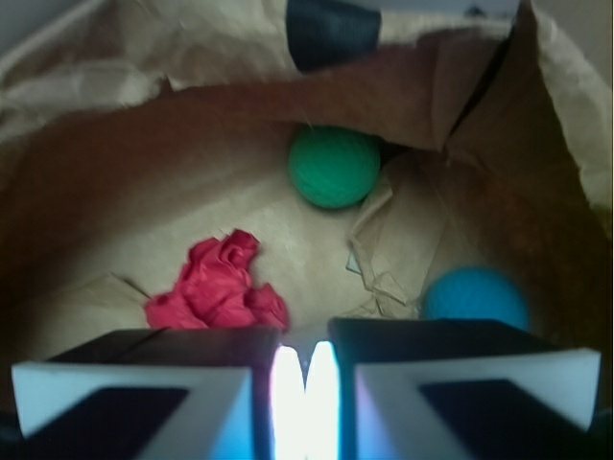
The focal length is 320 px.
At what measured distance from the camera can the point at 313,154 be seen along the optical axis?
147 mm

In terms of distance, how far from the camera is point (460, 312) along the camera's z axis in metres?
0.130

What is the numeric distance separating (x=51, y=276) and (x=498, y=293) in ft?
0.708

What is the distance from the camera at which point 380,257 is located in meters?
0.172

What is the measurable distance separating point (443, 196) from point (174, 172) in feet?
0.487

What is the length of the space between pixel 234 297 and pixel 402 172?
11.8cm

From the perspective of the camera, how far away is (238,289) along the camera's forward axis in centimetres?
13.3

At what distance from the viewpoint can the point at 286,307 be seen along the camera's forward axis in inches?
6.51

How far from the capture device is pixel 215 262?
0.450ft

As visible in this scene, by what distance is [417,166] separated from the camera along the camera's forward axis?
18.2cm

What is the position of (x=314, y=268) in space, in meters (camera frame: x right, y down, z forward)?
(0.012, 0.018, 0.170)

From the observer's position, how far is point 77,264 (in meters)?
0.161

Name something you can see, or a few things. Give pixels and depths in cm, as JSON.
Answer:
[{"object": "crumpled red paper wad", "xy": [220, 285], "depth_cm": 13.3}, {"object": "green ball", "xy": [334, 166], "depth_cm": 14.6}, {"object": "blue ball", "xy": [475, 297], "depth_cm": 13.0}]

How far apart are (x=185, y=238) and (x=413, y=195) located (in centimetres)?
12.9

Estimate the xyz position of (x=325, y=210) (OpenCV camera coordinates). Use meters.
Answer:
(0.019, -0.013, 0.176)
